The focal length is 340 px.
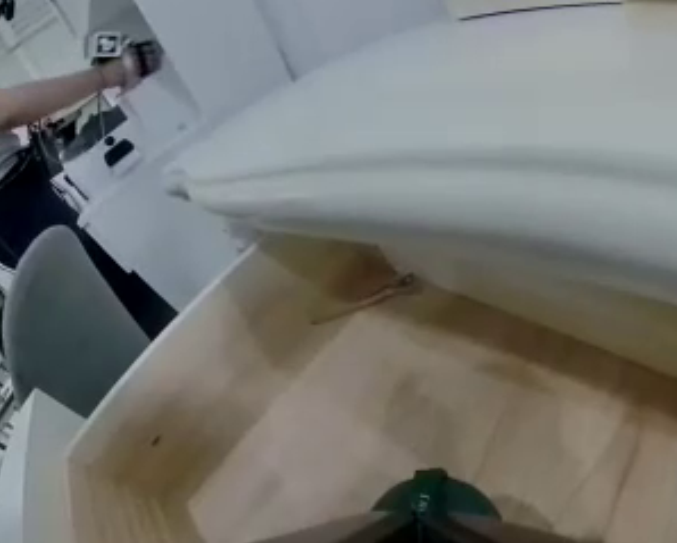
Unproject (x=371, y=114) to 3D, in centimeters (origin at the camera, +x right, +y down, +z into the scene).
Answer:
(1.0, -5.5, 11.8)

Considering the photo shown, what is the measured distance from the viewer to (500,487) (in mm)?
122

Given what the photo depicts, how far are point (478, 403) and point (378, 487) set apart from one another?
6.8cm

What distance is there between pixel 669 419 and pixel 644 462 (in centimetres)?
2.6

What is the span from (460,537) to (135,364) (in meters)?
0.21

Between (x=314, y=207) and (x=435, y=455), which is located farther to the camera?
(x=435, y=455)

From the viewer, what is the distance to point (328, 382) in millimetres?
216

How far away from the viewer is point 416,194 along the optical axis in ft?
0.25

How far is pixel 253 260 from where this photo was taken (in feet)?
0.77

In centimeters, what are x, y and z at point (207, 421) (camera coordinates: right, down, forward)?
(-9.6, 10.1, 22.9)

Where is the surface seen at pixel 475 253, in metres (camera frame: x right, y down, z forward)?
(0.031, -0.005, 0.076)

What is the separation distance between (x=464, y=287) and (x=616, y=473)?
14.0 cm

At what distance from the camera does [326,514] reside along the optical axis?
0.15 meters

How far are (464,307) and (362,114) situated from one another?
139 mm

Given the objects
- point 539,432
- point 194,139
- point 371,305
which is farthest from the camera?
point 194,139

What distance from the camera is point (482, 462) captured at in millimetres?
135

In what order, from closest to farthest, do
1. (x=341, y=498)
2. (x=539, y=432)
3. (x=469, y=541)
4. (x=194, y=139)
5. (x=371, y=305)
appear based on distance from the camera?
(x=469, y=541)
(x=539, y=432)
(x=341, y=498)
(x=371, y=305)
(x=194, y=139)

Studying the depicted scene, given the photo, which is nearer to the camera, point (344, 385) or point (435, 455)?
point (435, 455)

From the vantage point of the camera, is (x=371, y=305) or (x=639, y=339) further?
(x=371, y=305)

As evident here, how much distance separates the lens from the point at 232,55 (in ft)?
2.60

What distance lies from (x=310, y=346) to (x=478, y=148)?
0.21 meters

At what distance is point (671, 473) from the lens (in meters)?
0.09

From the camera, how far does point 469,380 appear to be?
17.1 centimetres
